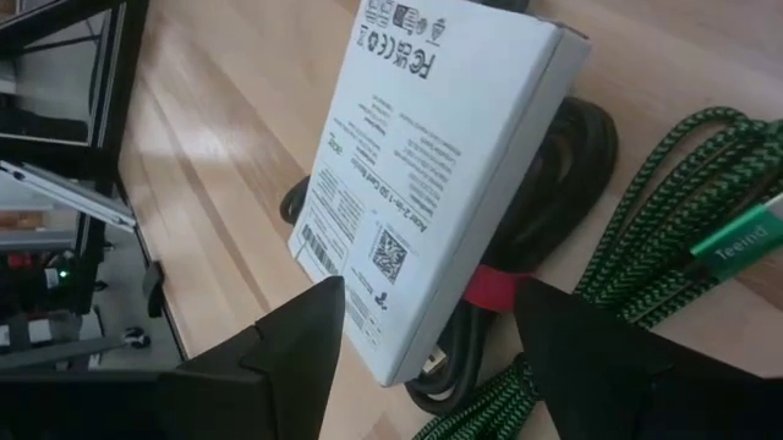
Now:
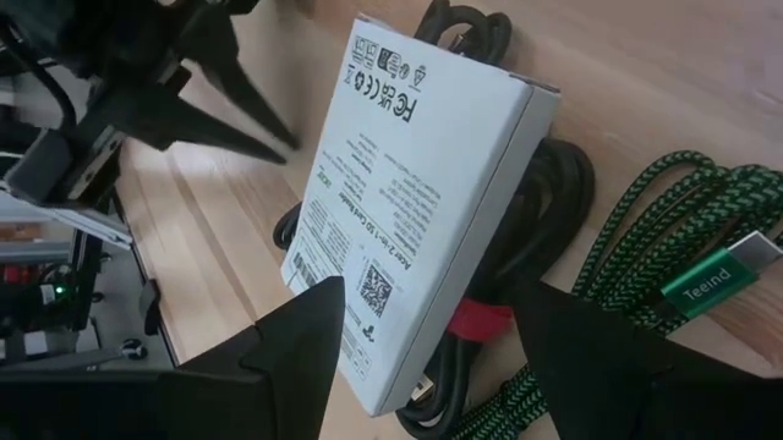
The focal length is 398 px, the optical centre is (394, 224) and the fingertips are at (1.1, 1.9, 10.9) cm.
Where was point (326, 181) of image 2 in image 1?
[337, 148]
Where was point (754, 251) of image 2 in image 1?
out of view
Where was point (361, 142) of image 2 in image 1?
[375, 104]
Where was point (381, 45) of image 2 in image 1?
[396, 2]
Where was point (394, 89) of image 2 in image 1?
[410, 46]
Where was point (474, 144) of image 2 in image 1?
[496, 96]
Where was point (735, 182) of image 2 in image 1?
[773, 136]
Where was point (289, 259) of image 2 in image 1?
[297, 232]
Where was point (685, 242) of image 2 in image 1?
[719, 200]
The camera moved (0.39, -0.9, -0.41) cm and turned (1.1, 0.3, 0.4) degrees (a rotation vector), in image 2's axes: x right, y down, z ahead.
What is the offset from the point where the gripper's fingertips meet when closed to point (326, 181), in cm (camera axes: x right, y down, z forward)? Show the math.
Match in image 1: (337, 148)
Lens distortion: small
Corrected for the turn = (337, 148) rotated by (-1.1, -0.3, -0.4) degrees = (335, 156)
Parallax in y = 156 - 181 = -25 px
Pixels from centre = 156 - 224 = -68 px
Depth = (focal length * move down - pixels from centre * move ahead) / parallax = (398 * (-0.9) - (-68) * (-0.41)) / (-25) = (-358.2 - 27.88) / (-25) = -386.08 / (-25) = 15.4 cm
Right of the camera = (x - centre x) * depth / focal length = (326 - 394) * 15.4 / 398 = -2.6 cm
Down from the camera = (y - centre y) * depth / focal length = (181 - 224) * 15.4 / 398 = -1.7 cm
From the fingertips = (right, down, depth) - fingertips = (-2.6, -1.7, 15.4) - (1.1, 1.9, 10.9) = (-3.7, -3.6, 4.5) cm
Between the fingers? no
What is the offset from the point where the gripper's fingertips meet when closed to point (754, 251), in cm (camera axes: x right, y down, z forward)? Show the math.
Match in image 1: out of view, so can't triangulate
Depth by eye ≈ 8.9 cm
Right of the camera = (x - centre x) * depth / focal length = (754 - 394) * 8.9 / 398 = 8.1 cm
Down from the camera = (y - centre y) * depth / focal length = (251 - 224) * 8.9 / 398 = 0.6 cm
From the fingertips = (right, down, depth) - fingertips = (8.1, 0.6, 8.9) - (1.1, 1.9, 10.9) = (7.0, -1.3, -2.0) cm
Between the fingers? no
